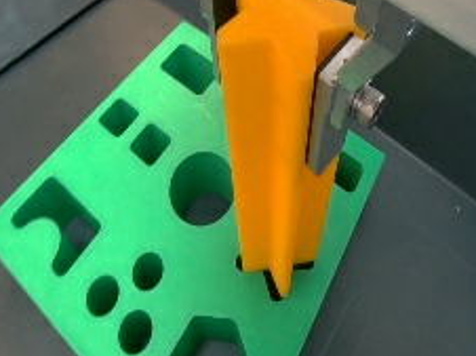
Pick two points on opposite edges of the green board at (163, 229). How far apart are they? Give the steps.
Real size: about 22.5 cm
Edge pixels: (54, 156), (308, 325)
Apparent size = sqrt((308 - 54)^2 + (325 - 156)^2) = 305 px
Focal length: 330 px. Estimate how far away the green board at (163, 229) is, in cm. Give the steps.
Depth = focal length * real size / apparent size = 330 * 22.5 / 305 = 24.3 cm
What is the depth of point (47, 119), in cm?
35.0
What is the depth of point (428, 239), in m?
0.304
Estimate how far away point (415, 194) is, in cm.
32.4
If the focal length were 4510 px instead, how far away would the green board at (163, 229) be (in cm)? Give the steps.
Depth = focal length * real size / apparent size = 4510 * 22.5 / 305 = 332.7 cm
